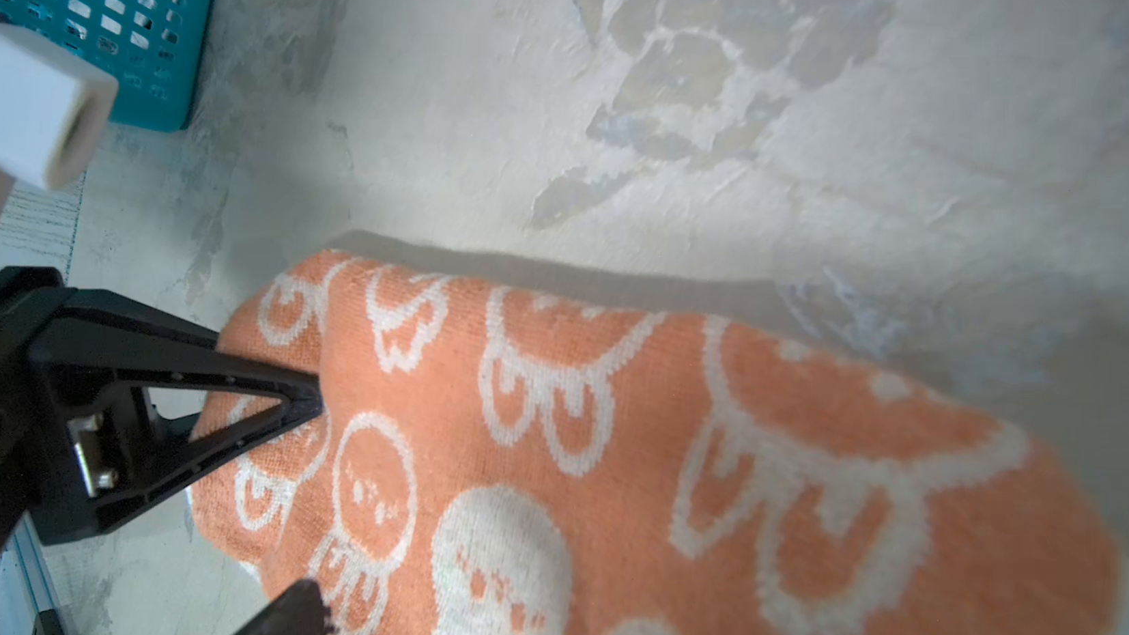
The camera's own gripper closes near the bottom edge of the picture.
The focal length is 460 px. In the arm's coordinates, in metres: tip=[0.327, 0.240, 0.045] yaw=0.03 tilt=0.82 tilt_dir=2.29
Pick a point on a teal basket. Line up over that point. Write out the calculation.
Teal basket: pixel (119, 4)
Spot straight below the gripper: (588, 584)
Offset right in the image ≈ -0.275 m
Offset up in the image ≈ 0.255 m
Image right, in the arm's axes = (cos(yaw), sin(yaw)) = (cos(0.03), sin(0.03)) = (1.000, 0.030)
Image up, in the arm's axes = (-sin(yaw), cos(yaw)) = (-0.030, 1.000)
Move = offset right * image right + offset up * image up = -0.275 * (1.000, 0.030) + 0.255 * (-0.030, 1.000) = (-0.283, 0.247) m
Target = tip + move = (0.327, 0.240) + (-0.283, 0.247) = (0.044, 0.487) m
Distance to move = sqrt((-0.283)^2 + 0.247^2) = 0.376 m
Already lined up (within 0.02 m)? 0.376 >= 0.02, so no
